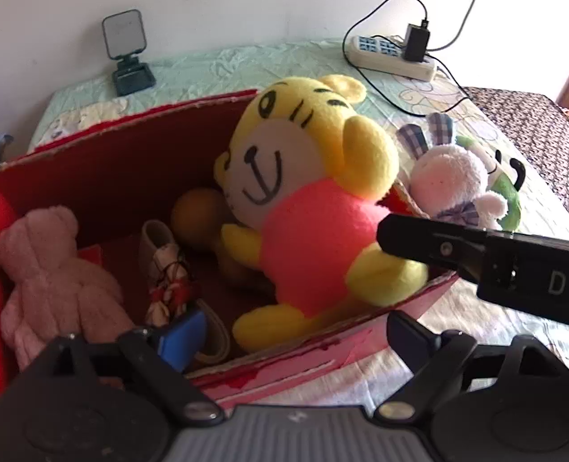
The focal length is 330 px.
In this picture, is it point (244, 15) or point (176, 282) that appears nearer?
point (176, 282)

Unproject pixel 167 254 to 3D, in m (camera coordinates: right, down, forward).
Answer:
(-0.091, 0.018, 0.250)

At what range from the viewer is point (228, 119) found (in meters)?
0.252

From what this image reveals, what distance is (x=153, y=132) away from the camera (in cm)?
23.6

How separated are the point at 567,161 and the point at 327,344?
986 millimetres

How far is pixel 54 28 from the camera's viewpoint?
0.415 m

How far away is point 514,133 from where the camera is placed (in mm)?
720

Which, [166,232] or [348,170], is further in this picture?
[166,232]

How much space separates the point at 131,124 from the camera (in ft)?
0.731

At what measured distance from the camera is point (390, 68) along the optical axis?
0.544 m

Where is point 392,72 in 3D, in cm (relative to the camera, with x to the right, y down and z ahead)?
(19.8, -29.6, 54.9)

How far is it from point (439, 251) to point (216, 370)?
0.325 feet

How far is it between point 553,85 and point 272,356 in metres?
1.462

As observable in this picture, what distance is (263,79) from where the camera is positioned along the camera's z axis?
50.3 centimetres

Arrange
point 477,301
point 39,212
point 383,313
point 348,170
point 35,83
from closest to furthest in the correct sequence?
1. point 383,313
2. point 348,170
3. point 39,212
4. point 477,301
5. point 35,83

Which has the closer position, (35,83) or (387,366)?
(387,366)

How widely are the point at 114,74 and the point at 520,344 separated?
0.649m

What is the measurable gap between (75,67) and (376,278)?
2.141 feet

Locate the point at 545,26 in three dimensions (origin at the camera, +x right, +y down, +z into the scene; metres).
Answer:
(0.838, -0.676, 0.676)

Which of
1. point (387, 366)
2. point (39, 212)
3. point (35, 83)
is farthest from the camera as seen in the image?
point (35, 83)

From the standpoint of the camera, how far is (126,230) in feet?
0.965

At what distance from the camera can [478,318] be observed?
27.8 centimetres

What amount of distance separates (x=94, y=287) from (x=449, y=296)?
0.998ft
